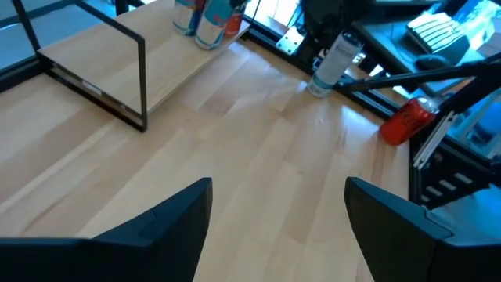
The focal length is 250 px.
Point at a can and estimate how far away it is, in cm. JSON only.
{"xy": [415, 116], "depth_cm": 54.3}
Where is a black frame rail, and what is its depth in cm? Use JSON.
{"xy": [133, 117], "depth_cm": 40.7}
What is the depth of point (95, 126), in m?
0.40
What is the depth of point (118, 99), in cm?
38.9
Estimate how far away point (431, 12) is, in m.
1.10
